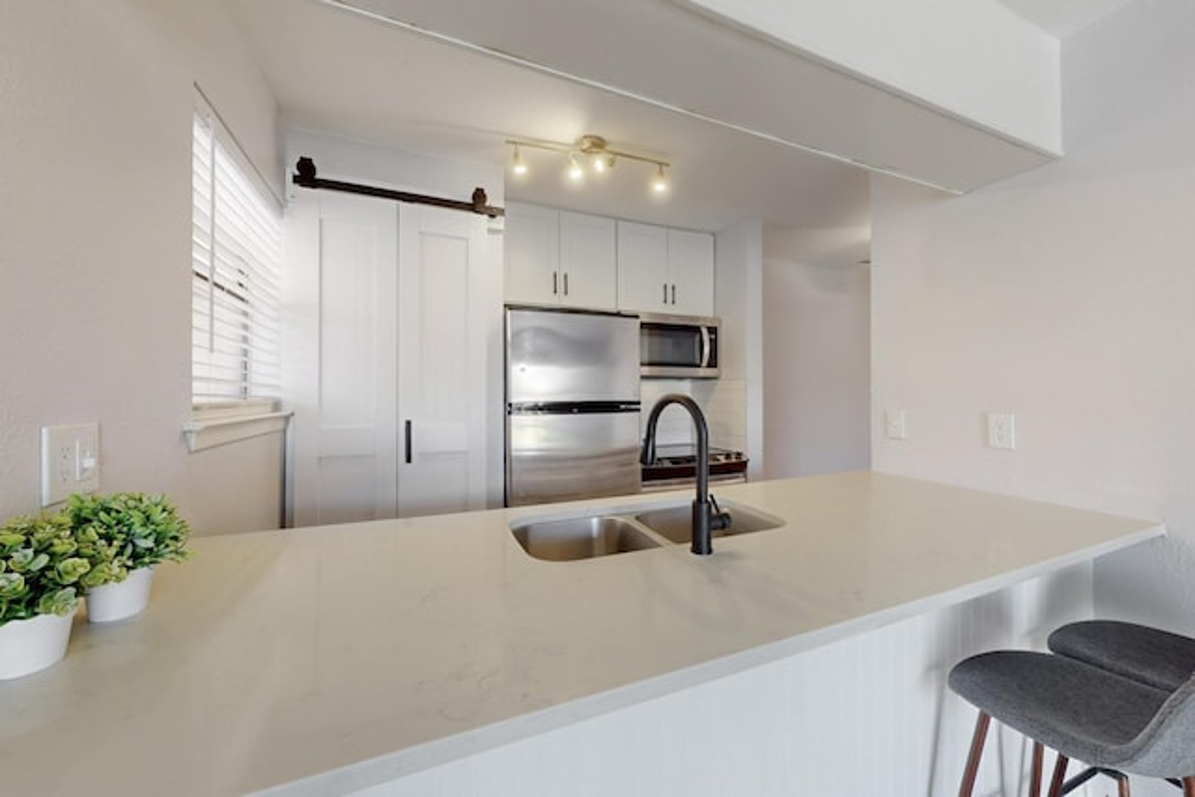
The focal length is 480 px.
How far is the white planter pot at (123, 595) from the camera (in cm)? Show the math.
Edges: (86, 613), (151, 585)
True size ≈ 10.1 cm
Apparent size = √((151 - 86)² + (613 - 585)²) = 71 px
Distance from the camera = focal length · true size / apparent size = 480 · 10.1 / 71 = 68.3 cm
